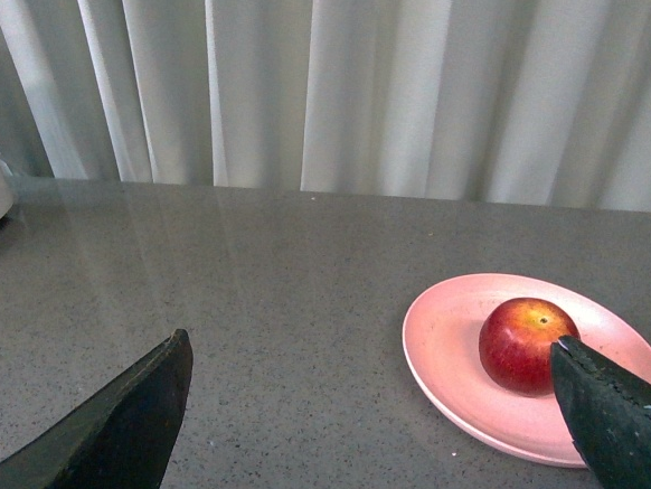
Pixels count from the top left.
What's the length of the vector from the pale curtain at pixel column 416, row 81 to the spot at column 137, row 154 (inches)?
18.8
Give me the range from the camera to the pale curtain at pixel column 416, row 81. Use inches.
25.3
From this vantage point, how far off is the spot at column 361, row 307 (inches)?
19.2
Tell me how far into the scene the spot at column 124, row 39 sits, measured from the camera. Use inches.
26.0
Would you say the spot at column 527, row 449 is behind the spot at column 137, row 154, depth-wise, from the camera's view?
No.
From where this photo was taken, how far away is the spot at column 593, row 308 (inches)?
17.6
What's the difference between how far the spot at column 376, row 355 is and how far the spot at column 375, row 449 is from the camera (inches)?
3.4
